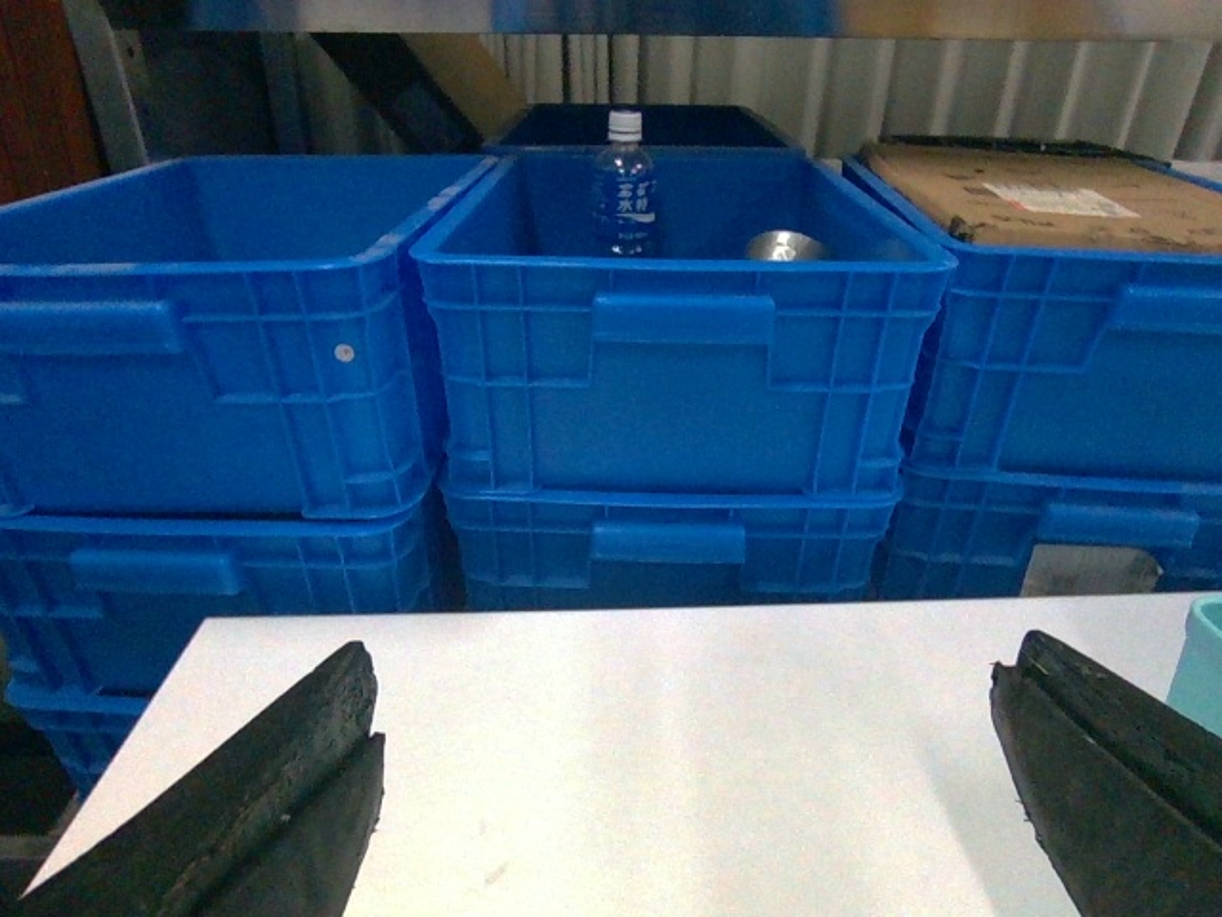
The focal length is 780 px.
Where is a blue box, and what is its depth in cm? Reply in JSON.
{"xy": [694, 371], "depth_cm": 46.5}
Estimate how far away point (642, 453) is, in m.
0.498
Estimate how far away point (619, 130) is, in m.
0.695
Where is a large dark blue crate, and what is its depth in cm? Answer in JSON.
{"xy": [1072, 362], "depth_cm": 49.9}
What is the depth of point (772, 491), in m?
0.514
